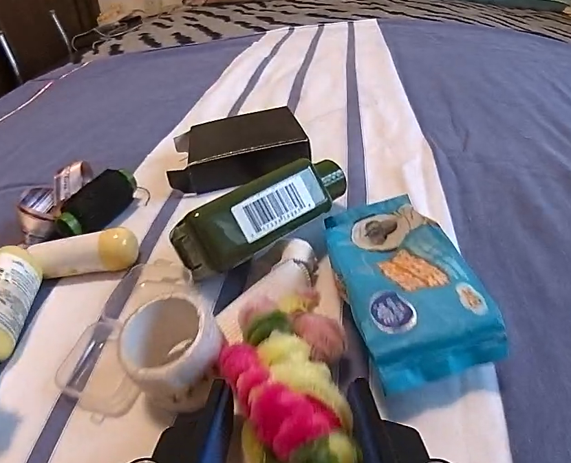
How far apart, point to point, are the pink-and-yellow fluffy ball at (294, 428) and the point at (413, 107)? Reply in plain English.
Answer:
~11.3 inches
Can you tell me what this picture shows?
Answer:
Assorted small items, including a green bottle, a black box, a blue packet and a colourful fluffy object, lie on a striped blue and white cloth.
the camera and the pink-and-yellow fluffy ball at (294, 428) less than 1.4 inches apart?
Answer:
No.
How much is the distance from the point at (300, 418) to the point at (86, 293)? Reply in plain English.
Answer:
approx 5.5 inches
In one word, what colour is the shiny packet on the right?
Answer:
Blue
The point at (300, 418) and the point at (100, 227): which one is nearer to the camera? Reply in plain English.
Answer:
the point at (300, 418)
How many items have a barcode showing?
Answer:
One item has a barcode showing.
